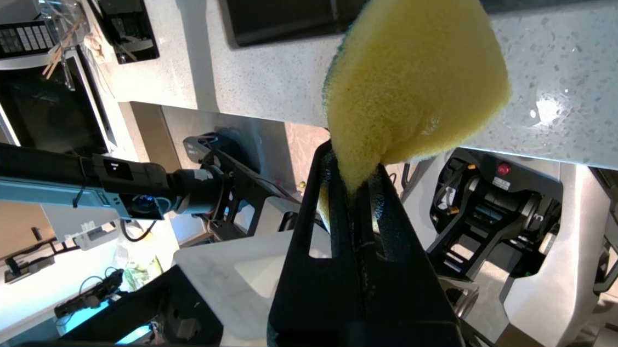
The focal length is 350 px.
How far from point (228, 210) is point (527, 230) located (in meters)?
0.850

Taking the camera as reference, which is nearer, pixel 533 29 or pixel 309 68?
pixel 533 29

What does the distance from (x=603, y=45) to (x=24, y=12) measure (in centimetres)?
163.7

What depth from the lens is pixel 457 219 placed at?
0.984m

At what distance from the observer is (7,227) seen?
296.8 cm

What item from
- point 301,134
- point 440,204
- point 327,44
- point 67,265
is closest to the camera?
point 327,44

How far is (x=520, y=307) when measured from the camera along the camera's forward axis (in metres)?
0.990

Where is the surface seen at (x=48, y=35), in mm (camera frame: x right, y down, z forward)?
(-840, -447, 1125)

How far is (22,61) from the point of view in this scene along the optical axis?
1102 millimetres

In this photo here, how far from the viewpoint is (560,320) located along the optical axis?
3.016 feet

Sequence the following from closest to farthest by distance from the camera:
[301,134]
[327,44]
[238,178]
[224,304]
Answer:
[224,304], [327,44], [238,178], [301,134]

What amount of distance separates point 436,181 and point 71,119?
1.279m

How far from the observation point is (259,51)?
460mm

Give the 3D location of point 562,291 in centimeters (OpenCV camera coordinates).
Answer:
(64.6, 30.2, 88.7)

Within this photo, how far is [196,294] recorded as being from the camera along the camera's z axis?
0.322 m

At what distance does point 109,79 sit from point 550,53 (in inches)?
47.00

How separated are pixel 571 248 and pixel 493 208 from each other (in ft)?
0.649

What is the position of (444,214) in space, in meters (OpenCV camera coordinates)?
(0.427, 0.128, 1.111)

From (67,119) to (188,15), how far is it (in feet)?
3.134

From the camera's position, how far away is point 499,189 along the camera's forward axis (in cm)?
95.5

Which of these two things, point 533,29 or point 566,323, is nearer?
point 533,29

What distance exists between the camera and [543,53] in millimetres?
226

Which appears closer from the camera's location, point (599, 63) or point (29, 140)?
point (599, 63)
